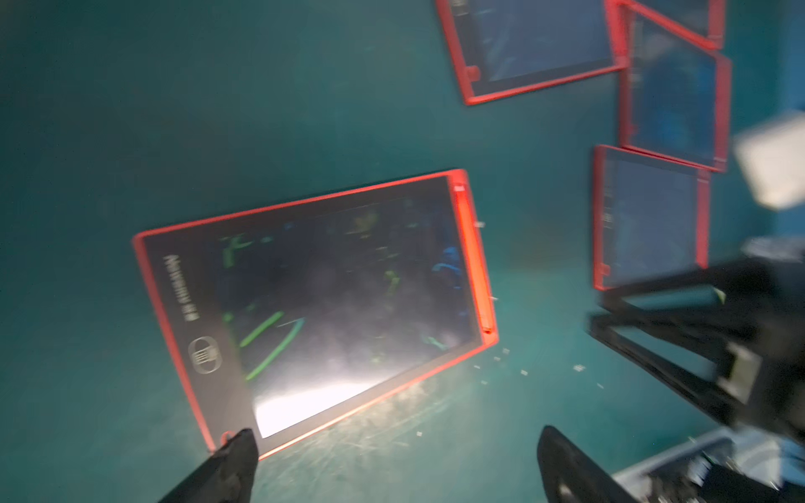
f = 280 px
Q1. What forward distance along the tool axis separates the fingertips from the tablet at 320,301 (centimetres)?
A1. about 9.9 cm

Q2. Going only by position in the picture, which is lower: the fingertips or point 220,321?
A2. the fingertips

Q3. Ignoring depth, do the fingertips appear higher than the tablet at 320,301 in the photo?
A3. no

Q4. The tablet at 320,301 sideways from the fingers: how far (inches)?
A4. left by 2.1 in

